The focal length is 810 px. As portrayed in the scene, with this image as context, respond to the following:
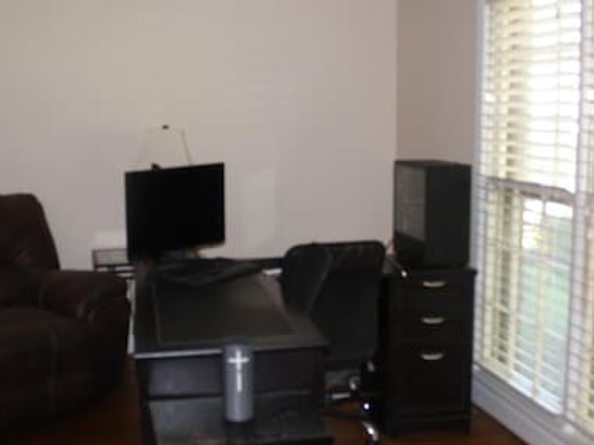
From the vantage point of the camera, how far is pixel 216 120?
184 inches

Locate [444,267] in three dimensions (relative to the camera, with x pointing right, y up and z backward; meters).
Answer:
(0.68, -0.21, -3.80)

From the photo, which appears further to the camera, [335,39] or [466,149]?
[335,39]

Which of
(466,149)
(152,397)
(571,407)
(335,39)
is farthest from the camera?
(335,39)

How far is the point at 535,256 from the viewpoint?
3.53 m

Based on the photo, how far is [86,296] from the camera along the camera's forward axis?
389cm

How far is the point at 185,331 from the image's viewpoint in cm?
260

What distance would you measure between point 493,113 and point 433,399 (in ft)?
4.37

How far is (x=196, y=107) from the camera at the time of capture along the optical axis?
15.2 ft

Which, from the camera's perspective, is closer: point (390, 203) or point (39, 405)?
point (39, 405)

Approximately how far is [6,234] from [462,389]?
243cm

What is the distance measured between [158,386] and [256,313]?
1.65 feet

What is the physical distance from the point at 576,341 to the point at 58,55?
120 inches

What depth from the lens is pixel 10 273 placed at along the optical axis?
418cm

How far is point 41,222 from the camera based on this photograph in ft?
14.3

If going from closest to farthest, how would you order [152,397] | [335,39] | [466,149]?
[152,397] → [466,149] → [335,39]

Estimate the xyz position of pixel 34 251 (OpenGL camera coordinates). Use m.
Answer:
(-1.41, -0.16, -4.28)

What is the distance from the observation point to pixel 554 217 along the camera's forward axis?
3390 millimetres

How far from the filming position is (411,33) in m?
4.61

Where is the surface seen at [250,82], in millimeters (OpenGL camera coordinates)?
(-271, 811, -4681)

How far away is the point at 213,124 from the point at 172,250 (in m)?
1.13

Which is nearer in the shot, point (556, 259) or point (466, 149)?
point (556, 259)

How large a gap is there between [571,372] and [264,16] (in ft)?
8.45
